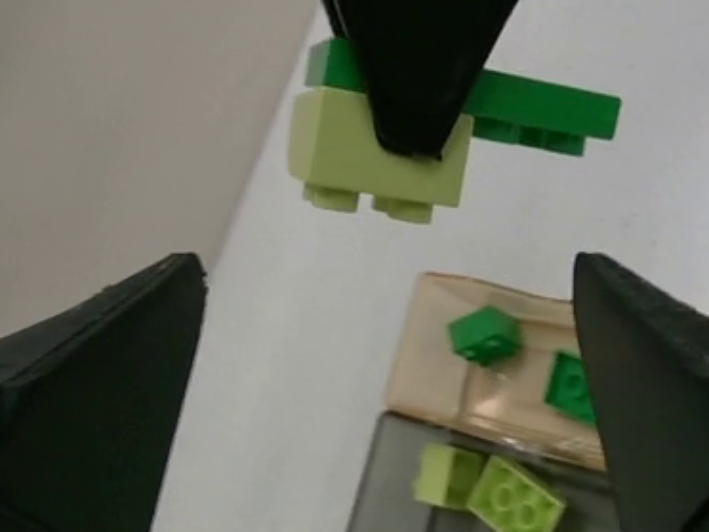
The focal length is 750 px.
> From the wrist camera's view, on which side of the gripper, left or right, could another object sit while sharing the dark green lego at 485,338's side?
right
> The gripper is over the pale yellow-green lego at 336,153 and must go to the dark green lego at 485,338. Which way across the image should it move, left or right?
right
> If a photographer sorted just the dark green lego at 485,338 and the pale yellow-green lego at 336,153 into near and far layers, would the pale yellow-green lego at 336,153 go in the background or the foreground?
the foreground
